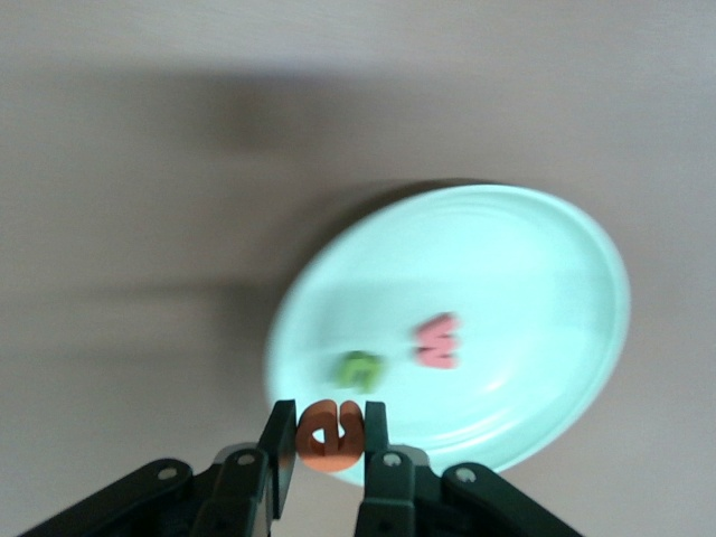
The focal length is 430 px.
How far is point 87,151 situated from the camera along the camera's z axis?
18.6 centimetres

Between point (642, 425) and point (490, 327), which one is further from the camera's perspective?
point (642, 425)

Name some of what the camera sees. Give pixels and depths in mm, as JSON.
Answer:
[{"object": "green plate", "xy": [538, 257], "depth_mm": 239}]

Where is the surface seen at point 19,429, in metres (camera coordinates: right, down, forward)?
(-0.191, 0.089, 0.240)

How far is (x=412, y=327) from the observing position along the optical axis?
0.247 m

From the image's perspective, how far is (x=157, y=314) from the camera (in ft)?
0.733

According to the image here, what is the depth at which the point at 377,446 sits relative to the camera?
0.127 m

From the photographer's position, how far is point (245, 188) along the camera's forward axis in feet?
0.668

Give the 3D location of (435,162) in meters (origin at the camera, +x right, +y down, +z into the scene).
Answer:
(0.037, -0.053, 0.214)

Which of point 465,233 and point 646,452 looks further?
point 646,452

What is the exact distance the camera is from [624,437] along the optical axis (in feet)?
1.080

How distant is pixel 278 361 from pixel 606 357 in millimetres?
192

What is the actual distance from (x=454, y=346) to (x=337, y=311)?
76mm

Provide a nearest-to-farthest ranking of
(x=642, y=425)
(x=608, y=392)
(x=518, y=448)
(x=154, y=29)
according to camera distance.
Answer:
(x=154, y=29) < (x=518, y=448) < (x=608, y=392) < (x=642, y=425)

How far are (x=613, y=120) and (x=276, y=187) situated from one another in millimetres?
174

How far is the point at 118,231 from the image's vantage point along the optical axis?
0.665 ft

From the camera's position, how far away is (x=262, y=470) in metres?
0.114

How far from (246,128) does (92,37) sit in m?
0.066
